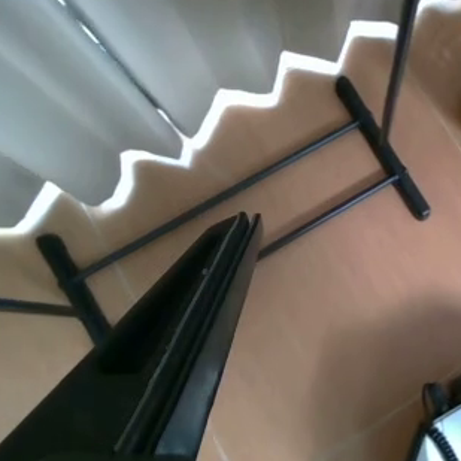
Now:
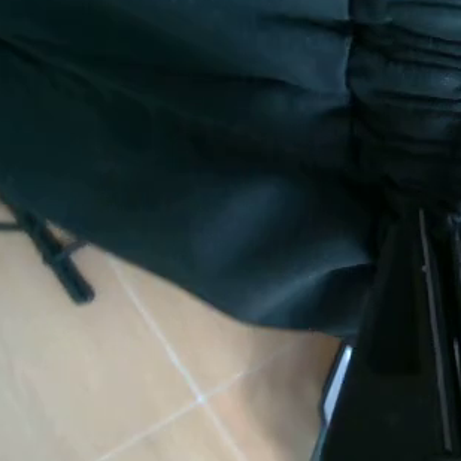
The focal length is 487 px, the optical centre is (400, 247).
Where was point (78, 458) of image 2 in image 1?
out of view
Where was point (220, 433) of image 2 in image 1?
out of view
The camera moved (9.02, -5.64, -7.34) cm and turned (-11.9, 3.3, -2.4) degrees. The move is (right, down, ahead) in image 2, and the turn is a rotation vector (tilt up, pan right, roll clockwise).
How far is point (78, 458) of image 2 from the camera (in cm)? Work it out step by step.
Match in image 1: out of view, so can't triangulate
Depth: about 112.3 cm
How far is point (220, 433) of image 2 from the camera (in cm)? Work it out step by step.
Match in image 1: out of view, so can't triangulate
Depth: about 117.7 cm
